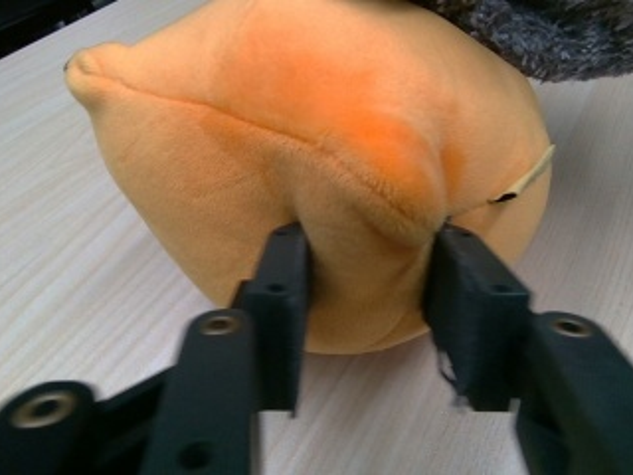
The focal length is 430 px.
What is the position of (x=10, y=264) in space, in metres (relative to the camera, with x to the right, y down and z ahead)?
(-0.143, 0.012, 0.206)

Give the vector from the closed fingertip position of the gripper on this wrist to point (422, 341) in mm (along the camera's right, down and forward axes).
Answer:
(24, 31, 43)

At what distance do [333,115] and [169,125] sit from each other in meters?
0.038

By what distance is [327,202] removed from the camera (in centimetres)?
8.7

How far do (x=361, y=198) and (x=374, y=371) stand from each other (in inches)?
3.43

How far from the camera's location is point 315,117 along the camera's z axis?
0.103m

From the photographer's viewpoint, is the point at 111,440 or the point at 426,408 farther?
the point at 426,408

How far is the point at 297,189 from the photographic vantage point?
9.1 cm

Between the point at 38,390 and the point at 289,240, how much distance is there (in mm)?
50

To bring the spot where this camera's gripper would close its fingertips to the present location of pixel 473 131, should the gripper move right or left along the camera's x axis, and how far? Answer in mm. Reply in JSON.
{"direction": "right", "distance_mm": 29}

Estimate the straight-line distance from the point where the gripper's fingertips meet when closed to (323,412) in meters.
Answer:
0.061

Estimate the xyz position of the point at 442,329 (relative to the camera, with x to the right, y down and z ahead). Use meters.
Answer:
(0.027, 0.020, 0.090)

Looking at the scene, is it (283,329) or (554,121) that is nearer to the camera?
(283,329)

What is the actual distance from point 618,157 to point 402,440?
0.569 ft

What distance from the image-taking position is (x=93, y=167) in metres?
0.248

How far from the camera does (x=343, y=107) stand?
0.104m

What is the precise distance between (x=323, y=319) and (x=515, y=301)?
4.4cm

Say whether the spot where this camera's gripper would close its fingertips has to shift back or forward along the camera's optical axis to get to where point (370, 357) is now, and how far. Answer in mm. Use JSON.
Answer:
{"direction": "forward", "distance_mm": 41}

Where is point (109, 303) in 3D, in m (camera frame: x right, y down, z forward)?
(-0.087, 0.028, 0.184)

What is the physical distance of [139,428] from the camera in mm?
65

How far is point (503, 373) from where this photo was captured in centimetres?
7.7

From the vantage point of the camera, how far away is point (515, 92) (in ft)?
0.425

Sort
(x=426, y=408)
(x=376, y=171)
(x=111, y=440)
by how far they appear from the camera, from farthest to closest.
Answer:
(x=426, y=408)
(x=376, y=171)
(x=111, y=440)

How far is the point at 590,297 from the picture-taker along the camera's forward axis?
158 mm

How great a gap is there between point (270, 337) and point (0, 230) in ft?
0.694

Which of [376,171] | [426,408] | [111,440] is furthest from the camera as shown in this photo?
[426,408]

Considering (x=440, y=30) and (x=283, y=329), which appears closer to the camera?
(x=283, y=329)
